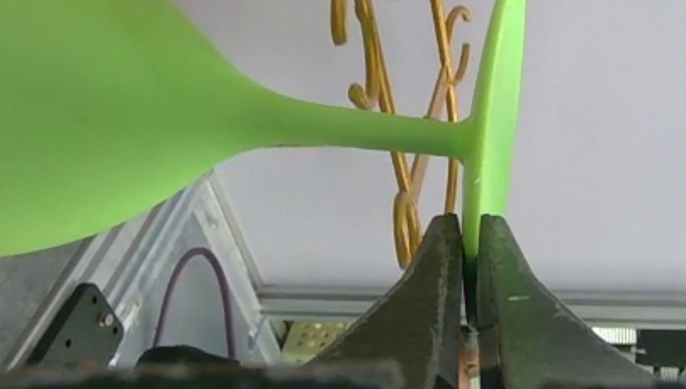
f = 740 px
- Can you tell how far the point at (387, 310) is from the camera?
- 10 centimetres
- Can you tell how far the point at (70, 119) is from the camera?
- 14 centimetres
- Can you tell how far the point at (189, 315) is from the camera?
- 78 centimetres
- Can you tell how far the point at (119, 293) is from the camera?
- 68 centimetres
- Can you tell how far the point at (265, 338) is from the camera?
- 94 centimetres
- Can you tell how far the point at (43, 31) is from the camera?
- 14 centimetres
